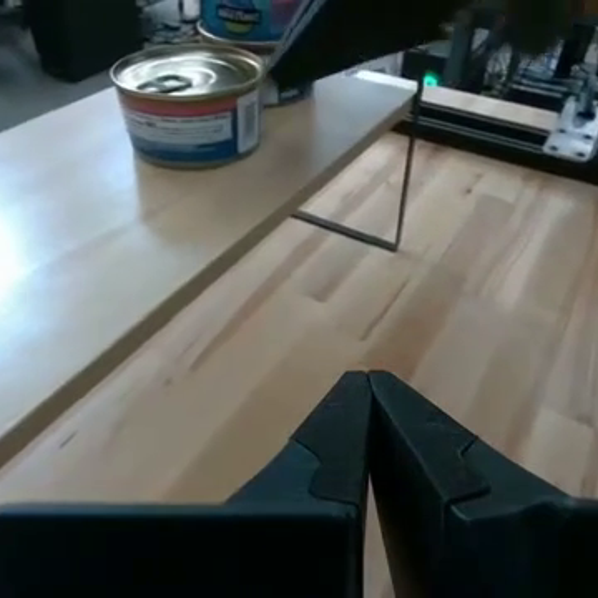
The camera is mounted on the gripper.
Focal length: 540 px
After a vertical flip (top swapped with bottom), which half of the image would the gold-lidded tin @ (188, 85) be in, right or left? Left.
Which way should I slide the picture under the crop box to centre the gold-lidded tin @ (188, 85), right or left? Right.
